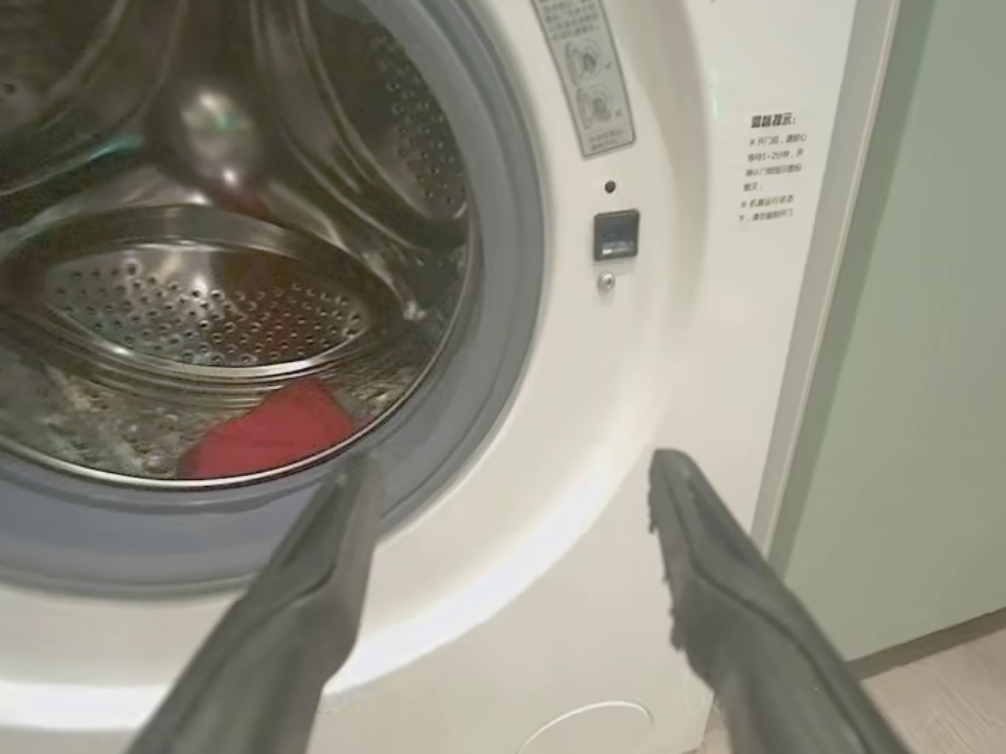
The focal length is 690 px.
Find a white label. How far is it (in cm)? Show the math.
Location: (773, 180)
Endpoints: (767, 112), (774, 222)
Size in the image = √((774 − 767)² + (222 − 112)²) = 110 px
Actual size ≈ 4.9 cm
Distance from the camera = focal length × actual size ÷ size in the image = 690 × 4.9 ÷ 110 = 30.7 cm
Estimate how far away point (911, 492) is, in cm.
48.2
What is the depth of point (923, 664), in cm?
68.7
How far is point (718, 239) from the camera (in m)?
0.312
